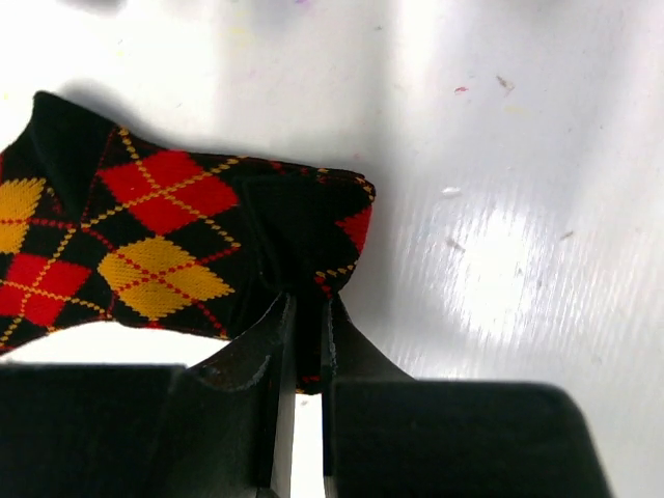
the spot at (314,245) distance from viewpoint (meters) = 0.14
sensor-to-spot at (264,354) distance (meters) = 0.09
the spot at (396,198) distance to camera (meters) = 0.15
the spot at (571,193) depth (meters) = 0.14
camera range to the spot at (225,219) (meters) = 0.16
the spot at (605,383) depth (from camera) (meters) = 0.16
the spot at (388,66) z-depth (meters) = 0.14
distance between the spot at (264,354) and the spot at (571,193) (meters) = 0.12
